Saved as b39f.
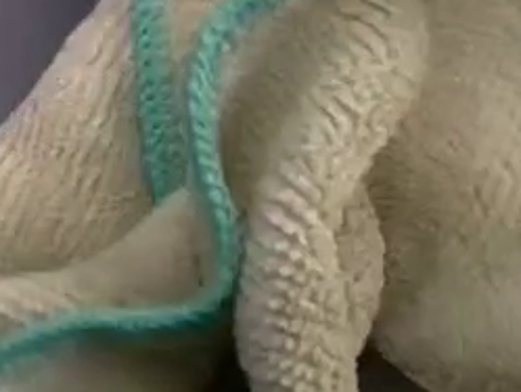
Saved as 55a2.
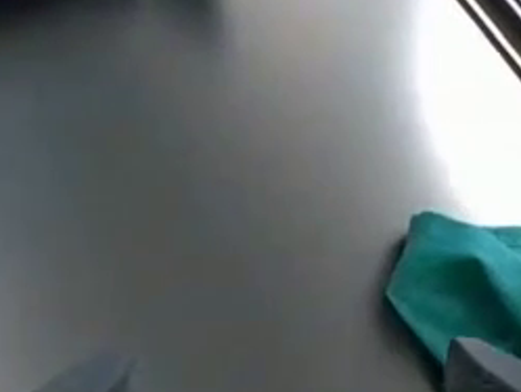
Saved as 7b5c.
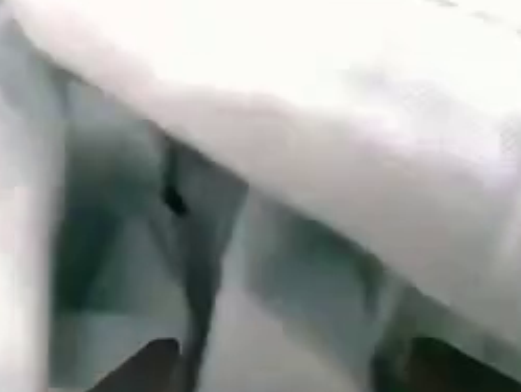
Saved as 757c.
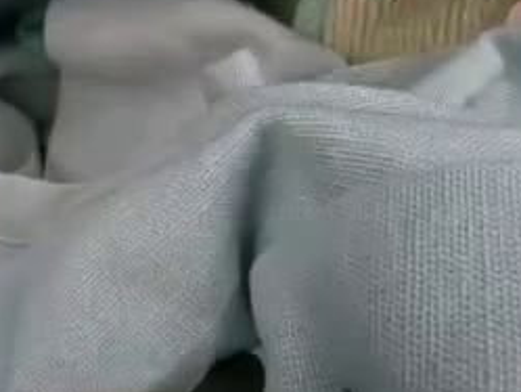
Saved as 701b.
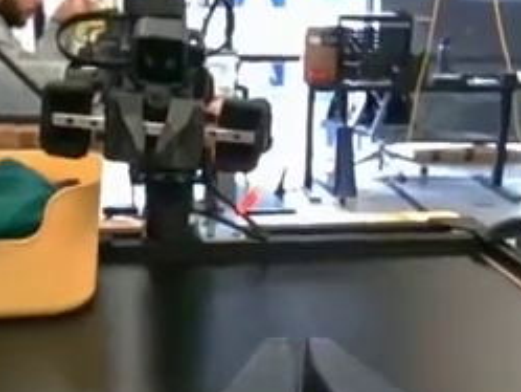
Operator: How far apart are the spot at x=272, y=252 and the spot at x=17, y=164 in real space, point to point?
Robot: 0.281 meters
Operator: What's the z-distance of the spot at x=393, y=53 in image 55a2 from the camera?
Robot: 0.446 meters
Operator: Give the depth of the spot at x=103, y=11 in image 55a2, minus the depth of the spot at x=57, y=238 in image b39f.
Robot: 0.303 meters
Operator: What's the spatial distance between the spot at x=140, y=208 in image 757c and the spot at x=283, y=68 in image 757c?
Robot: 0.051 meters
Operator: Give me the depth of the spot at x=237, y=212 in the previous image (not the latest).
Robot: 0.099 meters
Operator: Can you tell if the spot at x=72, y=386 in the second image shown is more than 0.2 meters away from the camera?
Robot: No
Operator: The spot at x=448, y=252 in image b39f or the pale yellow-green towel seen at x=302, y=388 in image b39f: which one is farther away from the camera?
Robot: The spot at x=448, y=252 in image b39f
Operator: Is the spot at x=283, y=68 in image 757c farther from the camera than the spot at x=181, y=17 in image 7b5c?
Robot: Yes
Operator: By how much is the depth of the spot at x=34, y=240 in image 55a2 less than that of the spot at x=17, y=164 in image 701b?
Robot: 0.357 meters
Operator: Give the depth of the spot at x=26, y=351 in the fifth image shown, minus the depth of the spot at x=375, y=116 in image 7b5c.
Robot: 0.434 meters
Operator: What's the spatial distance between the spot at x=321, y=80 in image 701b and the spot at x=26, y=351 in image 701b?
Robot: 3.651 meters
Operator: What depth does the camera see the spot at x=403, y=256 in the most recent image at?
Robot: 0.755 meters
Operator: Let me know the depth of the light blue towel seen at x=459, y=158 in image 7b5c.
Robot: 0.078 meters
